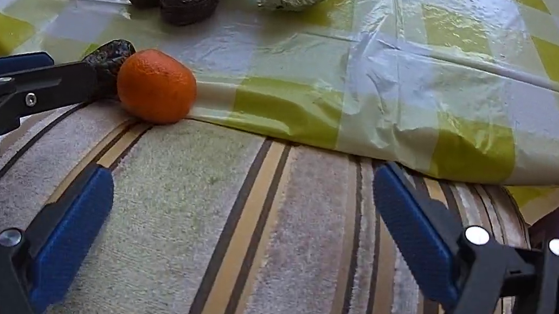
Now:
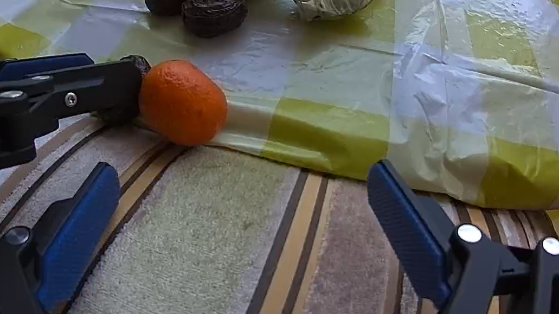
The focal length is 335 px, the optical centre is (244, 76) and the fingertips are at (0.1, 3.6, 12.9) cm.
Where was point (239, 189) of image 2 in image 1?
[207, 152]
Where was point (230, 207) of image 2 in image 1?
[199, 166]
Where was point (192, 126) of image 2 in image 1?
[163, 105]
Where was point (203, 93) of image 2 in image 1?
[174, 77]
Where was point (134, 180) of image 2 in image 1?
[114, 143]
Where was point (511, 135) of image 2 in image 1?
[462, 113]
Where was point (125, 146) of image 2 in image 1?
[105, 115]
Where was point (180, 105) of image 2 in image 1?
[153, 88]
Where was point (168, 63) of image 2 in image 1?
[143, 53]
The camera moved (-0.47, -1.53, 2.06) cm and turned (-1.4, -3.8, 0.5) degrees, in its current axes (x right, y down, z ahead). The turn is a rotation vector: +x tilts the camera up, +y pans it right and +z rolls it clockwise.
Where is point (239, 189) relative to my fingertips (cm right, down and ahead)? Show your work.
Match in image 1: (207, 152)
Lens distortion: small
With the camera's turn undone = (207, 152) rotated by (1.4, 3.8, -0.5) degrees = (230, 143)
Disparity in y = 143 - 189 = -46 px
Pixels from centre = 143 - 76 = 67 px
Depth = (focal length · move down - pixels from centre · move ahead) / disparity = (335 · (-1.53) - 67 · 2.06) / (-46) = (-512.55 - 138.02) / (-46) = -650.57 / (-46) = 14.1 cm
Right of the camera ≈ -0.2 cm
Down from the camera ≈ 5.0 cm
Offset = (right, down, depth) - fingertips = (-0.2, 5.0, 14.1) - (0.1, 3.6, 12.9) = (-0.3, 1.4, 1.2) cm
Between the fingers? maybe
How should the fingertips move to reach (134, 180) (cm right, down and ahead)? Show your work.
Match in image 1: (114, 143)
Lens distortion: noticeable, but triangulation still works here
With the camera's turn undone = (114, 143) rotated by (1.4, 3.8, -0.5) degrees = (140, 134)
Disparity in y = 134 - 180 = -46 px
Pixels from centre = 134 - 76 = 58 px
Depth = (focal length · move down - pixels from centre · move ahead) / disparity = (335 · (-1.53) - 58 · 2.06) / (-46) = (-512.55 - 119.48) / (-46) = -632.03 / (-46) = 13.7 cm
Right of the camera ≈ -4.8 cm
Down from the camera ≈ 4.6 cm
Offset = (right, down, depth) - fingertips = (-4.8, 4.6, 13.7) - (0.1, 3.6, 12.9) = (-4.9, 1.0, 0.8) cm
Between the fingers? maybe
